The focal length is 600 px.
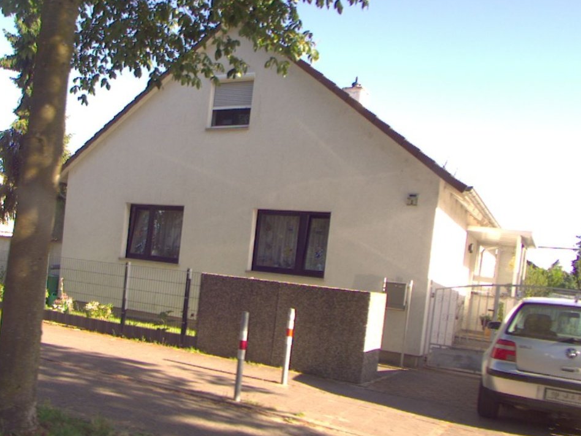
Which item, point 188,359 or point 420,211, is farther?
point 420,211

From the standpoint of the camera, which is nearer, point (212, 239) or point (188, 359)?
point (188, 359)

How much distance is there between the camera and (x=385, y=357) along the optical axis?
11.3 metres

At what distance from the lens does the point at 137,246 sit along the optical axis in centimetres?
1419

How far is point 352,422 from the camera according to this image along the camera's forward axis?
625 cm

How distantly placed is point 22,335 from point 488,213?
11.0 metres

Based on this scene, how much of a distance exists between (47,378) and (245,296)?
3.72m

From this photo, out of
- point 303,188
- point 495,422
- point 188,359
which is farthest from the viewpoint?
point 303,188

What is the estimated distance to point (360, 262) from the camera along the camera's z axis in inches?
456

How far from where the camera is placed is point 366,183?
11.7 m

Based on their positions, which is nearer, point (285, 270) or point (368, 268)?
point (368, 268)

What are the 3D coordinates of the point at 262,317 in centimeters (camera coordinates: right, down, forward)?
(-43, 146, 919)

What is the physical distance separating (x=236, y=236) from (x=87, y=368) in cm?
583

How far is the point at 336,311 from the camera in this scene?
879 cm

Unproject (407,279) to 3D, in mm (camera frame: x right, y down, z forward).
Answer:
(2045, 1075, 11262)

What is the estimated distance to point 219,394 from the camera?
21.9ft

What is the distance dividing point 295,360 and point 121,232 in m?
6.54

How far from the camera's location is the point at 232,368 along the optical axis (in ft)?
28.0

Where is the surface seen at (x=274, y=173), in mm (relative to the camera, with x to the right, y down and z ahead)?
(-356, -838, 12451)

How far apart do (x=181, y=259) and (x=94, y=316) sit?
227cm

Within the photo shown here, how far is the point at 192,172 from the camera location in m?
13.2

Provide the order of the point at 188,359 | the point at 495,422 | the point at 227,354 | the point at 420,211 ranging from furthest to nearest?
the point at 420,211 > the point at 227,354 > the point at 188,359 > the point at 495,422

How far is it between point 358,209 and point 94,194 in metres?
6.41
